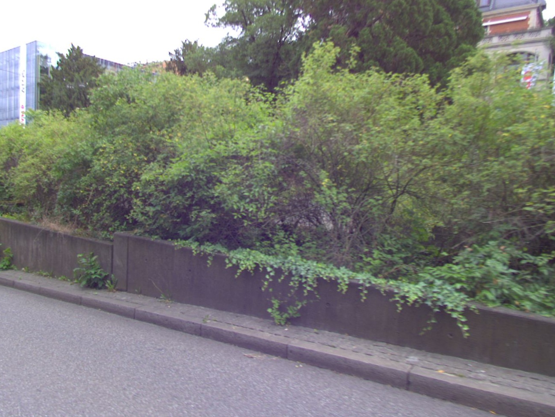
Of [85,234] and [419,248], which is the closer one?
[419,248]

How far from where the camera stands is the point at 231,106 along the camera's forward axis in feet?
18.3

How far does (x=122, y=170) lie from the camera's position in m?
6.98

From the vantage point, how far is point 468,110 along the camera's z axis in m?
6.00

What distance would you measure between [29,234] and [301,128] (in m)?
5.98

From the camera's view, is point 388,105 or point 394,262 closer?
point 394,262

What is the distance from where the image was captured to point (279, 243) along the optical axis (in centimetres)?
619

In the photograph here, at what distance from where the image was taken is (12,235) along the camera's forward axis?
27.6ft

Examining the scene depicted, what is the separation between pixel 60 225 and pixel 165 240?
11.4 feet

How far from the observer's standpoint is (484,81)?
5.52m

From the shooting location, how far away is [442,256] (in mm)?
6091

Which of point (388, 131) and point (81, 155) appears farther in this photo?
point (81, 155)

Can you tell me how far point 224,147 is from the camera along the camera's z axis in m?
6.03

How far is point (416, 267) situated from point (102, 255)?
15.0 ft

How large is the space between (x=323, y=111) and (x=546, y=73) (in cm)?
257

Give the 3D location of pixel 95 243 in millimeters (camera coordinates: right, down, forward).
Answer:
(-2991, 571, 6722)

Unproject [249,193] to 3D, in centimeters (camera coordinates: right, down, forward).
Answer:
(-40, -20, 596)

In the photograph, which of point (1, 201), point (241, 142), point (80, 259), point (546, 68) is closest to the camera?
point (546, 68)

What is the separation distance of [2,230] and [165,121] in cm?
462

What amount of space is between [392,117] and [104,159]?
5007 mm

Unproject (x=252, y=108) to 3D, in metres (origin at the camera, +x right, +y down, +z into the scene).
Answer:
(-0.40, -1.49, 6.59)

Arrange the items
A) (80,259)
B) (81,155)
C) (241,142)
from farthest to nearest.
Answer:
(81,155), (80,259), (241,142)

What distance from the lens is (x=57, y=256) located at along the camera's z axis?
7.40 m
